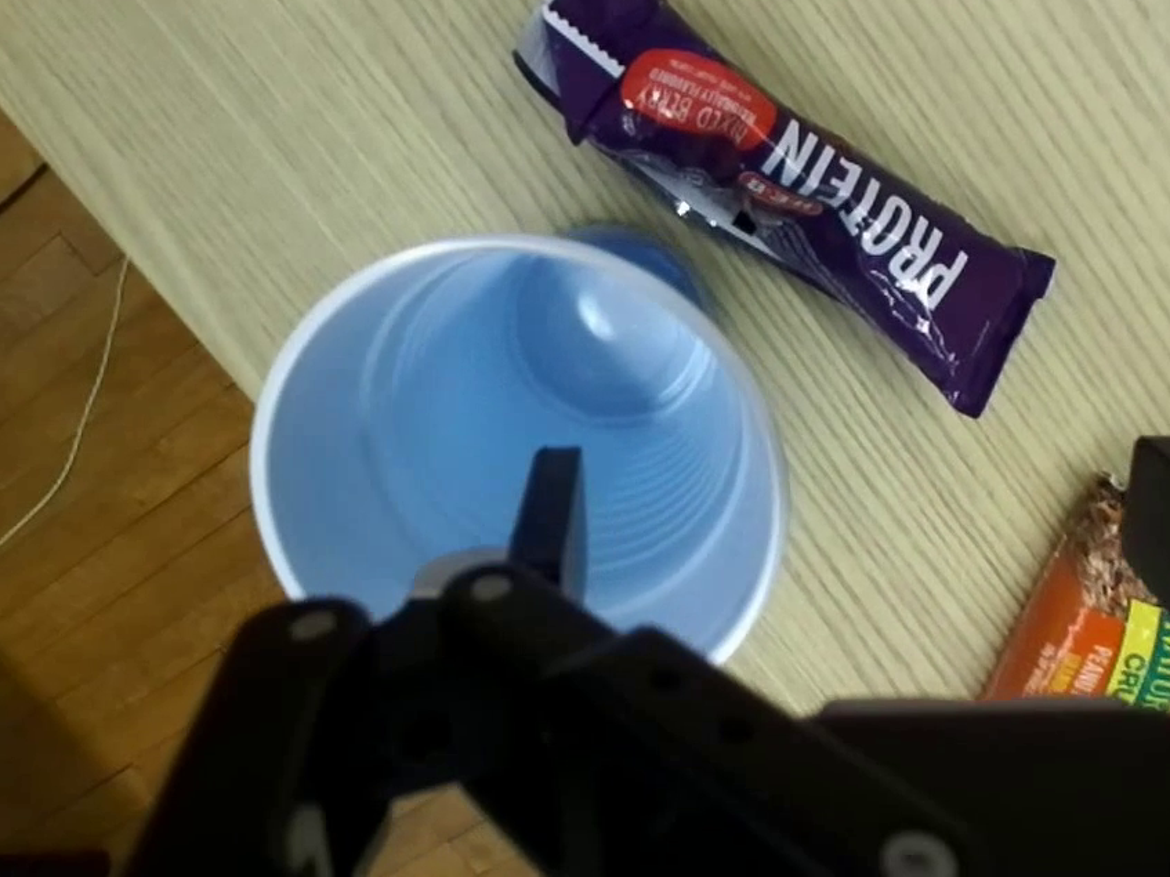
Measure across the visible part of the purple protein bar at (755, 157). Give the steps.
True size ≈ 14.1 cm
Edges: (540, 4), (1016, 343)
Size in pixels = sqrt((1016 - 540)^2 + (343 - 4)^2) = 584 px
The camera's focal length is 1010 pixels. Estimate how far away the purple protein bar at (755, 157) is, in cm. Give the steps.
Depth = focal length * true size / size in pixels = 1010 * 14.1 / 584 = 24.4 cm
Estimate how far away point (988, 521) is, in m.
0.292
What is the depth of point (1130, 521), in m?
0.159
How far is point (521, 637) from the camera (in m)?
0.106
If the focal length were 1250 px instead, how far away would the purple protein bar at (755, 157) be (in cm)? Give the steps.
Depth = focal length * true size / size in pixels = 1250 * 14.1 / 584 = 30.2 cm
